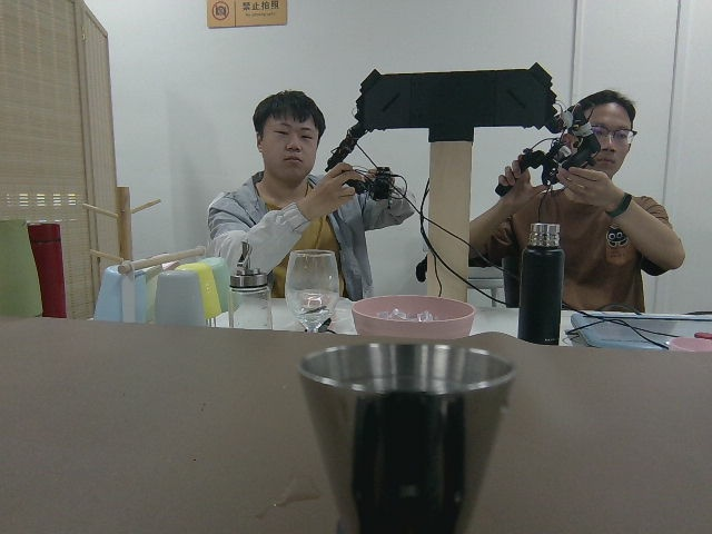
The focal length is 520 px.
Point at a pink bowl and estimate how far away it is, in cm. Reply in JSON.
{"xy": [441, 327], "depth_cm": 73.6}
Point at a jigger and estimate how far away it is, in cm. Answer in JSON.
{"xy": [406, 414], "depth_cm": 19.9}
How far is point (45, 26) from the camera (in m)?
1.640
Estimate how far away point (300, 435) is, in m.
0.373
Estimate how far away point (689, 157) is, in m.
2.282
